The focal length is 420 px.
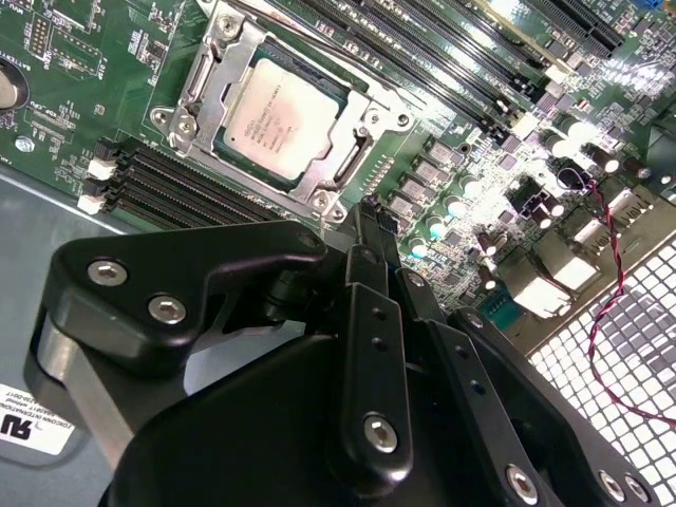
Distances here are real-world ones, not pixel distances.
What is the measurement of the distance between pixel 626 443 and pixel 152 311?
175 millimetres

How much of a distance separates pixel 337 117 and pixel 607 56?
0.109 metres

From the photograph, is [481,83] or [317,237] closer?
[317,237]

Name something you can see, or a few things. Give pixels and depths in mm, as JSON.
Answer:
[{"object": "cpu cover", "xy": [352, 162], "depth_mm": 195}]

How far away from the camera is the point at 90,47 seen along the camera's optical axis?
0.569 feet

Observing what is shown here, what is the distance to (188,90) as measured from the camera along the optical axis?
17.6cm

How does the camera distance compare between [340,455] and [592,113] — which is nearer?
[340,455]

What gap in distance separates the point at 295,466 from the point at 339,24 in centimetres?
16.0

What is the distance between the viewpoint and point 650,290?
173 millimetres

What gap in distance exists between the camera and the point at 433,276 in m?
0.232

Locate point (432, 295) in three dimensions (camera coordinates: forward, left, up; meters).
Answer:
(0.127, -0.029, -0.014)

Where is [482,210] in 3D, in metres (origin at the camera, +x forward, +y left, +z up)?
(0.210, -0.073, 0.020)

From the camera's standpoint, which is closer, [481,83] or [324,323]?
[324,323]

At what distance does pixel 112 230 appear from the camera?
213mm

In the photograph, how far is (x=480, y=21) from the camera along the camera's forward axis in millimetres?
163

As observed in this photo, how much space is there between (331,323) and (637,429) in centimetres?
13.4

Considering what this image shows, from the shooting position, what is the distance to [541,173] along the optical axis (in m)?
0.198

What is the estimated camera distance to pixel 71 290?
0.066 meters
